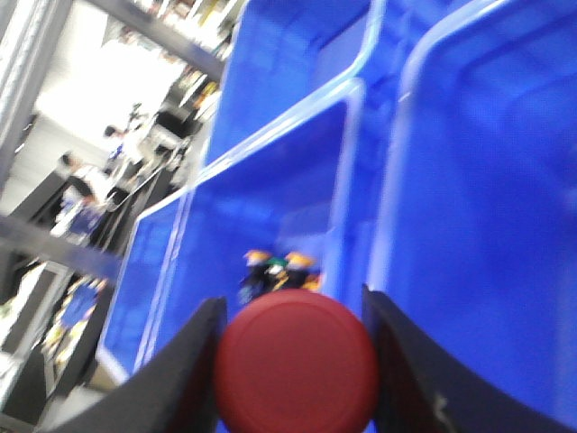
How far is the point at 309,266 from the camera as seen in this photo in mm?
575

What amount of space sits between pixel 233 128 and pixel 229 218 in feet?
0.494

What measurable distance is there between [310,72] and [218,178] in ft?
1.059

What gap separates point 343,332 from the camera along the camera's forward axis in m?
0.100

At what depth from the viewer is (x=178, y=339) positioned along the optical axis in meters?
0.091

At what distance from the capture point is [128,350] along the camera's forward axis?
1.057m

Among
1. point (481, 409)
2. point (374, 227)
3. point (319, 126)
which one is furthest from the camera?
point (319, 126)

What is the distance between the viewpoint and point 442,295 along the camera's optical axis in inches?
10.55

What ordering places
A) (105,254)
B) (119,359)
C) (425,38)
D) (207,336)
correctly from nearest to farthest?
(207,336) < (425,38) < (119,359) < (105,254)

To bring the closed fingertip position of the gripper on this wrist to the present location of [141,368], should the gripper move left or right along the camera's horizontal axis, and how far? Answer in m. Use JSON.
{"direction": "left", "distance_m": 0.029}

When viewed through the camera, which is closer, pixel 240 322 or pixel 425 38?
pixel 240 322

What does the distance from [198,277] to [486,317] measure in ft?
1.539

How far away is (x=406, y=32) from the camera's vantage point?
0.367 meters

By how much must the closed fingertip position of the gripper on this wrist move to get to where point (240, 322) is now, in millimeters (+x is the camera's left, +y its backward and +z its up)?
(13, 15, 5)

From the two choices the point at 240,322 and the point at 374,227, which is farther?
the point at 374,227

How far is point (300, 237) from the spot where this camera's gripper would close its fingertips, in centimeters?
55.6

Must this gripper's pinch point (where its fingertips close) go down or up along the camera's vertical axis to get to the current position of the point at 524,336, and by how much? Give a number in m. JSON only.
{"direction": "down", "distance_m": 0.054}

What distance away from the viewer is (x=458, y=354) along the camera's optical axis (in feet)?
0.878

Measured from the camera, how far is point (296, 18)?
30.80 inches

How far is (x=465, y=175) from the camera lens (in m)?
0.292

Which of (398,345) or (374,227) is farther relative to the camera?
(374,227)

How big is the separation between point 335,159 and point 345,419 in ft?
1.330

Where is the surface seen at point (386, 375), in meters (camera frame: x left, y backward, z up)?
(-0.021, -0.092, -0.035)

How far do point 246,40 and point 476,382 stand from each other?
77.3 cm

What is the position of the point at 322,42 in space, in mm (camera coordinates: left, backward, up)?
(-67, -819, 300)

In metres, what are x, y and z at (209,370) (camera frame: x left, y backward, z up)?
(0.016, -0.093, -0.034)

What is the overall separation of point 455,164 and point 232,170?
1.135 feet
